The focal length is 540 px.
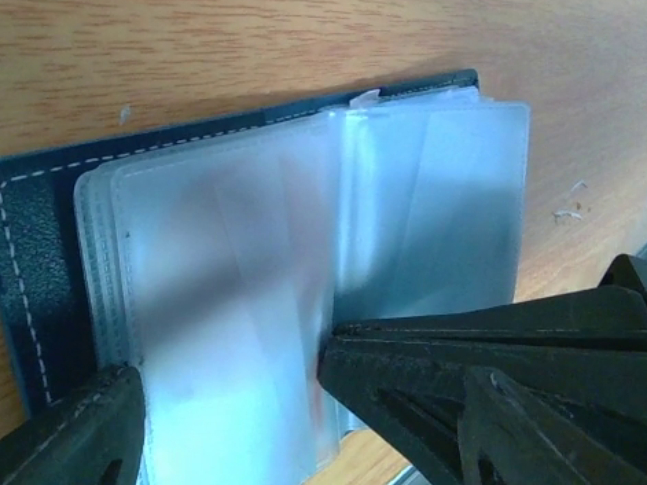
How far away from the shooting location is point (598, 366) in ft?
0.39

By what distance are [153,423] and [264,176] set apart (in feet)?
0.17

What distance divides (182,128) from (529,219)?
198mm

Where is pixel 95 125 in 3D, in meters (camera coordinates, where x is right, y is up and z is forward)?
(-0.040, 0.020, 0.091)

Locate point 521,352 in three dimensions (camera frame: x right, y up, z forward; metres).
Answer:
(0.045, -0.025, 0.127)

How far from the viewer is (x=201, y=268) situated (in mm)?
103

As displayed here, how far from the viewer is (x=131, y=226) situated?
89mm

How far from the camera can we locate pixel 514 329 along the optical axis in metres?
0.13

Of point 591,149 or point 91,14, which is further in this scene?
point 591,149

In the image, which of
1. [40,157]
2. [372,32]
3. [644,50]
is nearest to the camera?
[40,157]

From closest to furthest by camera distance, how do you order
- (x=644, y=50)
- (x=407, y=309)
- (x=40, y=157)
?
(x=40, y=157) < (x=407, y=309) < (x=644, y=50)

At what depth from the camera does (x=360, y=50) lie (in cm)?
13.9

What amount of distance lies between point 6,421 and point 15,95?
0.181ft

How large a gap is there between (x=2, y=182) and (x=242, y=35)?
0.06 meters

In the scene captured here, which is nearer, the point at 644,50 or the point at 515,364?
the point at 515,364

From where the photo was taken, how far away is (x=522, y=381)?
0.12 metres

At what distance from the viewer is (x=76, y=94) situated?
3.42 inches

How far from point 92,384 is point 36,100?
4.6 centimetres

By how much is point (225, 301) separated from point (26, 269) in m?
0.04

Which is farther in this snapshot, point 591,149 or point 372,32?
point 591,149

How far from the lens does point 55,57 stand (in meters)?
0.08

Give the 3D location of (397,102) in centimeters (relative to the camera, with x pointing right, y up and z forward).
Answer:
(2.0, 3.8, 14.4)

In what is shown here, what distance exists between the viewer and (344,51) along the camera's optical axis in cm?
13.4
